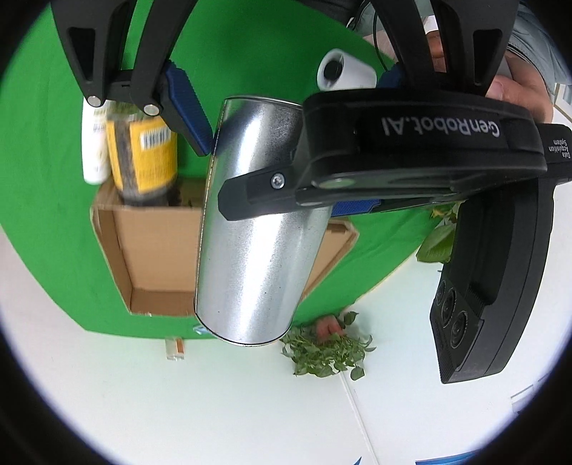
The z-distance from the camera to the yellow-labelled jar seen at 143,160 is 175 mm.
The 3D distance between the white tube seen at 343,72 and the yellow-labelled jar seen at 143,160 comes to 229 mm.
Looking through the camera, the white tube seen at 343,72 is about 203 mm away.
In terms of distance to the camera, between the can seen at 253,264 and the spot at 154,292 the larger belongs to the spot at 154,292.
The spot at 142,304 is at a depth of 425 mm.
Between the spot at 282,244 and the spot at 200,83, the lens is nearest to the spot at 282,244.
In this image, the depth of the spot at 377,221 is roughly 540 mm.
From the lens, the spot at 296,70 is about 234 mm away.
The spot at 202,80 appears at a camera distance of 210 mm.
